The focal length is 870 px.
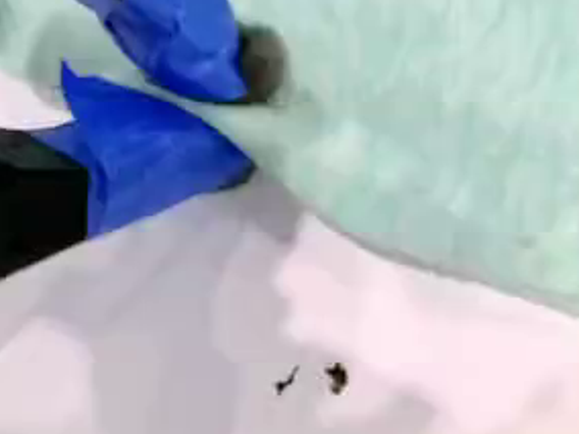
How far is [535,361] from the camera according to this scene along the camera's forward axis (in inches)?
4.57

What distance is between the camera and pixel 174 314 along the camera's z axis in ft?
0.473

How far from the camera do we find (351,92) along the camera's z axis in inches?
4.66

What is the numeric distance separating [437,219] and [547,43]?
2.8cm

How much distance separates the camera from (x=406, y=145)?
0.113 metres

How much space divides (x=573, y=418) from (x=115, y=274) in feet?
0.256

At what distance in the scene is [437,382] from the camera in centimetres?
12.2

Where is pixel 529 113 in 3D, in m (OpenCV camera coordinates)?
(0.030, -0.014, 0.107)

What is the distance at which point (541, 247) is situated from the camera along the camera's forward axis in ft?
0.341

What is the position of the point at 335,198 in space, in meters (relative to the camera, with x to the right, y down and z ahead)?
(0.006, -0.003, 0.117)

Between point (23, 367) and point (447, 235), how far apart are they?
84 mm

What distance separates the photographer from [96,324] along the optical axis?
0.151 m

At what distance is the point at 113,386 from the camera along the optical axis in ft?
0.483

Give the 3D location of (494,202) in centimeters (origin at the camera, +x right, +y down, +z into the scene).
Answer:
(2.5, -0.2, 10.7)

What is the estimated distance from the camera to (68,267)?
0.513ft

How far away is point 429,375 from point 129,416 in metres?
0.051

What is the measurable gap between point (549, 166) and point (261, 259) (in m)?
0.051

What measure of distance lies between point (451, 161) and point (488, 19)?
22mm
